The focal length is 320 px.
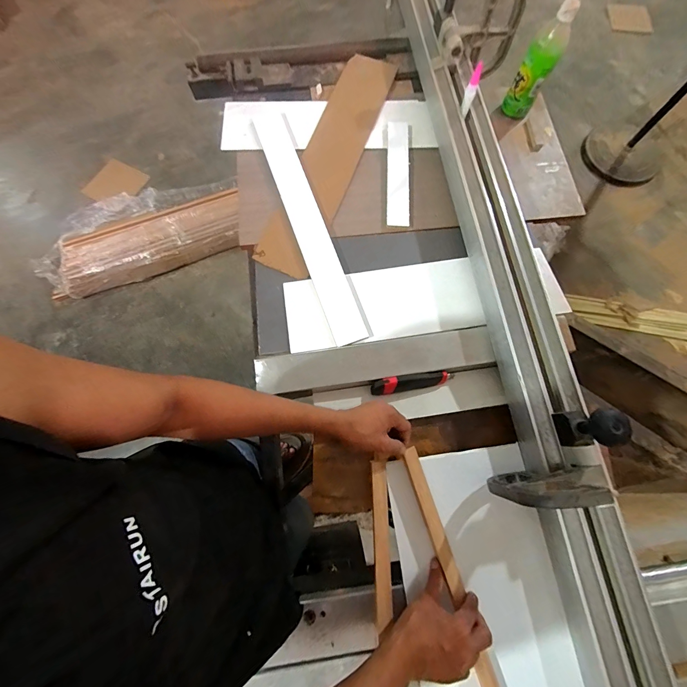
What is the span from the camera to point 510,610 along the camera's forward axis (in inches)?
19.15

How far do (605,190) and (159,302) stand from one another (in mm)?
2257

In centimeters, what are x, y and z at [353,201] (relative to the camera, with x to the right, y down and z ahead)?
(2.1, -31.5, 71.4)

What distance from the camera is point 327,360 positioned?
586 millimetres

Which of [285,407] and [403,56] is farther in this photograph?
[403,56]

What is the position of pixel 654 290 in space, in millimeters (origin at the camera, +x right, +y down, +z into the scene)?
(1489, -253, 1545)

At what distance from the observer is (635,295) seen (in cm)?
146.0

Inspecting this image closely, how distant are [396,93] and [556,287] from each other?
0.60m

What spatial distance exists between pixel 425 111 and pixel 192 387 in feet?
2.69

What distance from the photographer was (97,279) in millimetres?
1427

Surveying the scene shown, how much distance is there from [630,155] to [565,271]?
2.394ft

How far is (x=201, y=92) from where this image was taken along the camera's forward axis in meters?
0.84

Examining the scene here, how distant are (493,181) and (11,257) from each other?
79.65 inches

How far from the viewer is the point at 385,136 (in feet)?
2.47

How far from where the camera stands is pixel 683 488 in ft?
3.90

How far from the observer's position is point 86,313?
1478mm

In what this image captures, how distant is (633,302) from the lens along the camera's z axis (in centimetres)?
146.3

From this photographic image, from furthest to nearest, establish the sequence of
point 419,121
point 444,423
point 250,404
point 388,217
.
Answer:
1. point 419,121
2. point 388,217
3. point 444,423
4. point 250,404

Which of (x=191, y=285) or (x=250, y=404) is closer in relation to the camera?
(x=250, y=404)

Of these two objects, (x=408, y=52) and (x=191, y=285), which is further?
(x=191, y=285)

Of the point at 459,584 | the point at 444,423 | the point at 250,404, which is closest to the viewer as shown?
the point at 250,404

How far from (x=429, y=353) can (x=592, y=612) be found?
41.6 cm

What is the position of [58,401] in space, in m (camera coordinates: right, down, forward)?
(-0.195, 0.039, 0.221)
